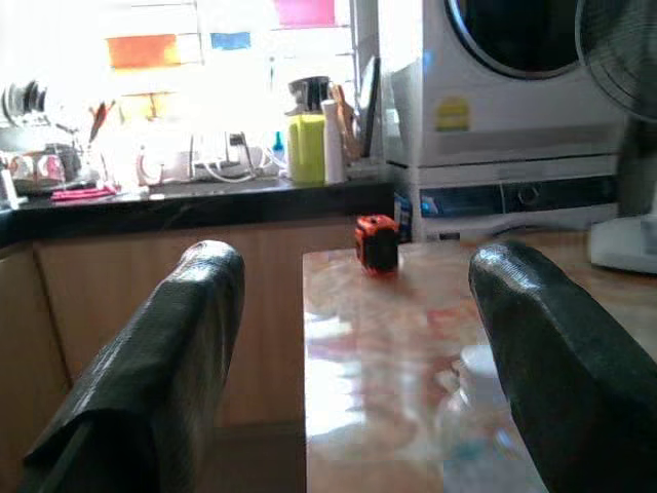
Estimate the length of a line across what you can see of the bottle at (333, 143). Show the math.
Real size ≈ 21.8 cm
Edges: (331, 99), (335, 183)
Size in pixels = √((335 − 331)² + (183 − 99)²) = 84 px
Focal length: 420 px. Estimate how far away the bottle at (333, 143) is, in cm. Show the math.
Depth = focal length × real size ÷ size in pixels = 420 × 21.8 ÷ 84 = 109.0 cm
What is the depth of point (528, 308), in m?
0.077
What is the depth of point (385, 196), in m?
1.136
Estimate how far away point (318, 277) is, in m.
0.693
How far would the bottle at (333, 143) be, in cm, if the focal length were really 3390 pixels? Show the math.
Depth = focal length × real size ÷ size in pixels = 3390 × 21.8 ÷ 84 = 879.8 cm
